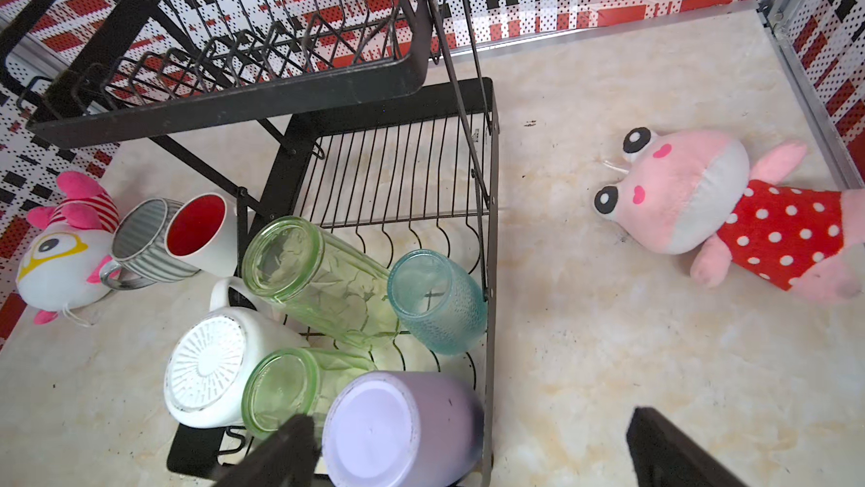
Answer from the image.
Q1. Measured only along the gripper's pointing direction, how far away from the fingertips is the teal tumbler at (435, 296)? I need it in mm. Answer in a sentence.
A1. The forward offset of the teal tumbler at (435, 296) from the gripper's fingertips along the tool axis is 153 mm.

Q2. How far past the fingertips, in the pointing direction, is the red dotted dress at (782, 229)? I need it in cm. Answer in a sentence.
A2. Moving straight along its axis, the tool tip reaches the level of the red dotted dress at (782, 229) after 18.6 cm.

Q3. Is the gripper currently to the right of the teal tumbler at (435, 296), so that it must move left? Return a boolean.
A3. True

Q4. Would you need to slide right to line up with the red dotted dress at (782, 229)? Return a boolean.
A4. True

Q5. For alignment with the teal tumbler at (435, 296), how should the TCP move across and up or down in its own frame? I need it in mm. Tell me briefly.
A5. You'd move 28 mm left and 54 mm down.

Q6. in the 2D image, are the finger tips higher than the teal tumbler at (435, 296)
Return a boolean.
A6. False.

